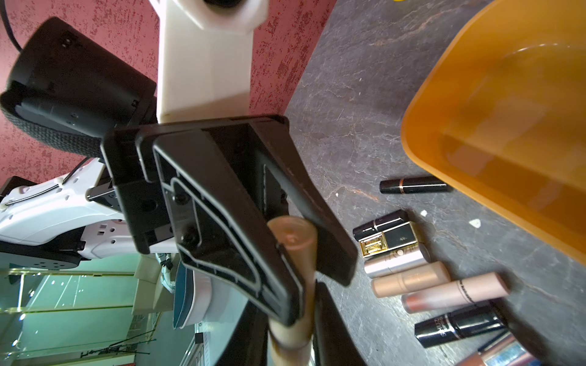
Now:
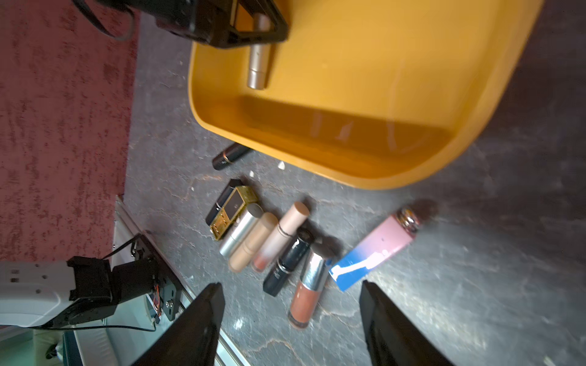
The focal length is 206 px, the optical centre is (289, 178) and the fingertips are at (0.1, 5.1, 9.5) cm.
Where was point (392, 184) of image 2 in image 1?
out of view
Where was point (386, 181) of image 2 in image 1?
out of view
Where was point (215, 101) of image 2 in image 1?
[423, 131]
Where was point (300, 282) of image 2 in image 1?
[477, 356]
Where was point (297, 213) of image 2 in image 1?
[498, 285]
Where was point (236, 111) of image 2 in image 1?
[439, 148]
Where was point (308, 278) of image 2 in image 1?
[496, 360]
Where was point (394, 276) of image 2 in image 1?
out of view
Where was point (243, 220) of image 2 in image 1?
[407, 256]
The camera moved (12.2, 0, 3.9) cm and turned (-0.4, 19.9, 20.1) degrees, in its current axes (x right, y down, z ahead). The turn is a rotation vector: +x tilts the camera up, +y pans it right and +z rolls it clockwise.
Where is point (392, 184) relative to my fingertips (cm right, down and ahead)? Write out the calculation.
In image 1: out of view, so can't triangulate
Depth by eye ~ 10.2 cm
Right of the camera = (x - centre x) * depth / focal length = (392 - 289) * 10.2 / 206 = 5.1 cm
Down from the camera = (y - centre y) * depth / focal length = (184 - 178) * 10.2 / 206 = 0.3 cm
Offset = (right, down, depth) - fingertips = (5.1, 0.3, 10.2) - (0.1, 5.1, 9.5) = (5.0, -4.8, 0.7) cm
Between the fingers? no
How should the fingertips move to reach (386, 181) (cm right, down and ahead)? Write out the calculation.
In image 1: out of view, so can't triangulate
Depth by eye ~ 10.3 cm
Right of the camera = (x - centre x) * depth / focal length = (386 - 289) * 10.3 / 206 = 4.9 cm
Down from the camera = (y - centre y) * depth / focal length = (181 - 178) * 10.3 / 206 = 0.2 cm
Offset = (right, down, depth) - fingertips = (4.9, 0.2, 10.3) - (0.1, 5.1, 9.5) = (4.8, -4.9, 0.8) cm
Between the fingers? no
